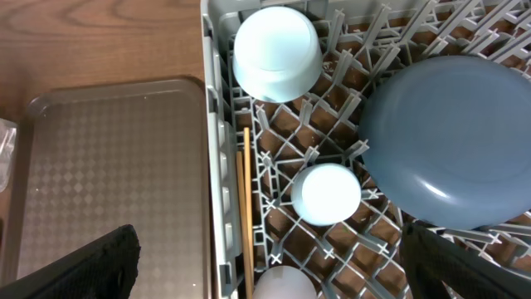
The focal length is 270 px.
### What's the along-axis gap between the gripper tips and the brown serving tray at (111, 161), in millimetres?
285 millimetres in the pointing direction.

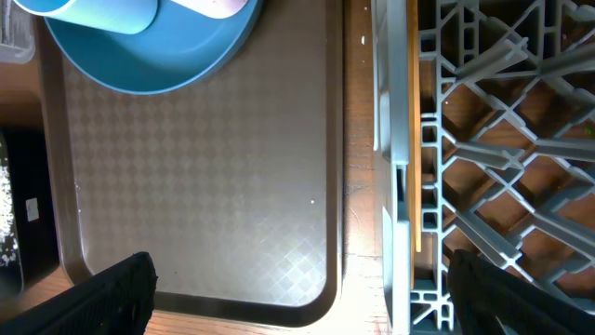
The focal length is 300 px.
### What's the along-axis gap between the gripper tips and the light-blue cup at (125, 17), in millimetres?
203 millimetres in the pointing direction.

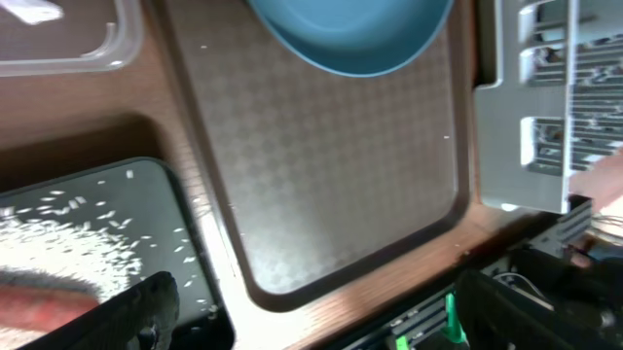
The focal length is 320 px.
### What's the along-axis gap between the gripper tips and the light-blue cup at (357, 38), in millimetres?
247 millimetres in the pointing direction.

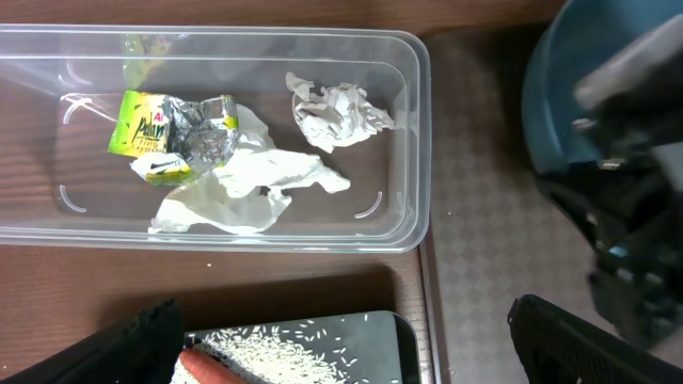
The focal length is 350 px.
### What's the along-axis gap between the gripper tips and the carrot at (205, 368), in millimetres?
117 millimetres in the pointing direction.

